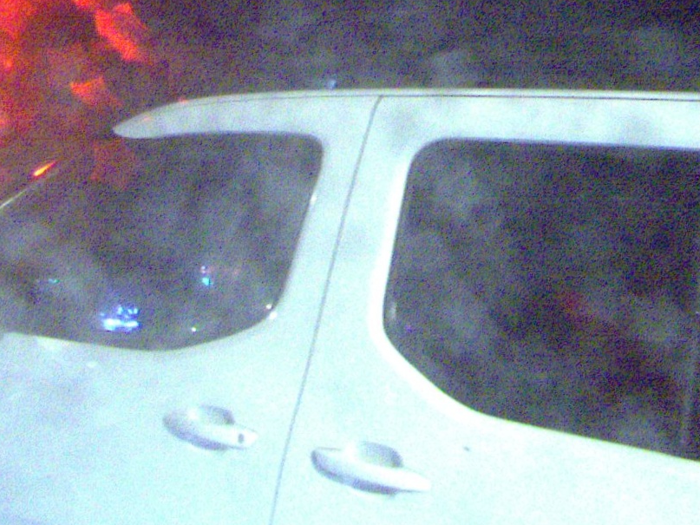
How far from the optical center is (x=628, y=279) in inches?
58.0

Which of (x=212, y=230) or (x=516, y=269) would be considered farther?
(x=212, y=230)

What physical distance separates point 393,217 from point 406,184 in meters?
0.07

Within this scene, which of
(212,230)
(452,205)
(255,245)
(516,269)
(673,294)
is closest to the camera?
(673,294)

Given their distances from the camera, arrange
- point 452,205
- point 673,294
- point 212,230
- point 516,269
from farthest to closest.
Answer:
point 212,230, point 452,205, point 516,269, point 673,294

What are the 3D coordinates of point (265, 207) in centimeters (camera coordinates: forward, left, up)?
(199, 20, 13)

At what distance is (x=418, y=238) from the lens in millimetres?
1728

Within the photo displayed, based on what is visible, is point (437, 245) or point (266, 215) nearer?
point (437, 245)

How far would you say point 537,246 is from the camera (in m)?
1.61

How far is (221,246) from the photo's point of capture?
2.04 meters

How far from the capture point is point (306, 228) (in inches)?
79.6

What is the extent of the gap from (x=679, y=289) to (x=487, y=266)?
0.34 metres

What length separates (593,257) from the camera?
1552 millimetres

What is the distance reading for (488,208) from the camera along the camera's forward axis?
5.53 ft

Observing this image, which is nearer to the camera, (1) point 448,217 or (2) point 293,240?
(1) point 448,217

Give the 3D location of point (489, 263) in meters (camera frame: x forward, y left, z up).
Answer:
(1.66, -0.27, 0.00)

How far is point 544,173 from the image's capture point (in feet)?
5.37

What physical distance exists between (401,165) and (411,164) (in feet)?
0.07

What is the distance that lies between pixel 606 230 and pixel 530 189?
0.53ft

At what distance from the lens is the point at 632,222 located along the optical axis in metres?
1.55

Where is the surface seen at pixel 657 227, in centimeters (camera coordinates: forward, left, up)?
(152, -54, 6)

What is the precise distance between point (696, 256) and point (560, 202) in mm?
255

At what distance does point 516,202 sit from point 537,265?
134 millimetres
